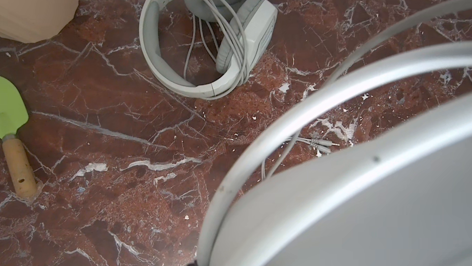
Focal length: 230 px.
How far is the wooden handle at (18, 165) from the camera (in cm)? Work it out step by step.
Real span ≈ 8.5 cm
Opposite edges: (10, 138), (28, 197)
Apparent span = √((28 - 10)² + (197 - 138)²) = 62 px
Distance from the camera = focal length × real span / apparent span = 230 × 8.5 / 62 = 31.5 cm
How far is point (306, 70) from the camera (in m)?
0.429
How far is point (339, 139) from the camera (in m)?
0.417
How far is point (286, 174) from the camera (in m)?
0.073
